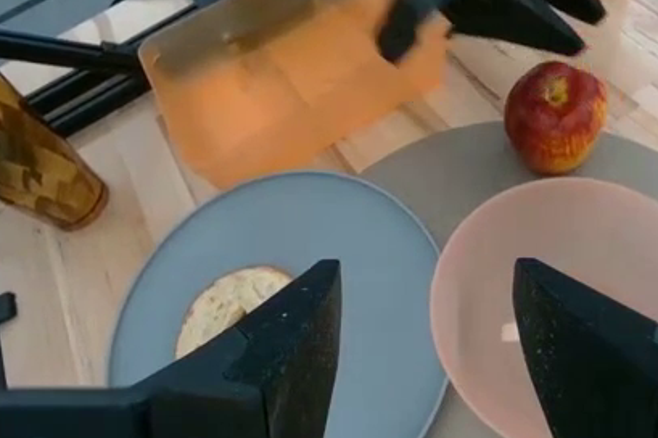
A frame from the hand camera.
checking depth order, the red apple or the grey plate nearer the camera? In this photo, of the red apple and the grey plate, the one closer to the camera is the red apple.
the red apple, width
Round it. From the image, the width of the red apple is estimated at 0.07 m.
